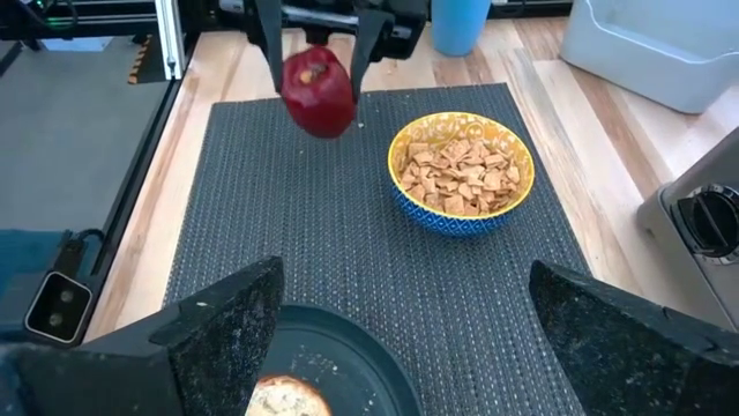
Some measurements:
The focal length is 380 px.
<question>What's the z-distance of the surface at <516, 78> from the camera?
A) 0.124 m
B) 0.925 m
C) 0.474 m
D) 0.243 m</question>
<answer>C) 0.474 m</answer>
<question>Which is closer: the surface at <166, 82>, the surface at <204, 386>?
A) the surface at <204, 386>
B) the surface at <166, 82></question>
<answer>A) the surface at <204, 386></answer>
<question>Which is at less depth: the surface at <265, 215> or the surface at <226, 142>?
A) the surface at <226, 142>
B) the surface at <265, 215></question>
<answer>B) the surface at <265, 215></answer>
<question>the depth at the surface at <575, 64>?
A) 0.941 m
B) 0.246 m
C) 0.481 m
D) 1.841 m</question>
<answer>C) 0.481 m</answer>
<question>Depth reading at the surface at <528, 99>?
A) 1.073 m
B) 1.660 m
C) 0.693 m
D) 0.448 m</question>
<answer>D) 0.448 m</answer>
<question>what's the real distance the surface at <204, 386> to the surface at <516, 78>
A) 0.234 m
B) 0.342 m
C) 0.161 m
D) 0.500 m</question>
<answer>D) 0.500 m</answer>
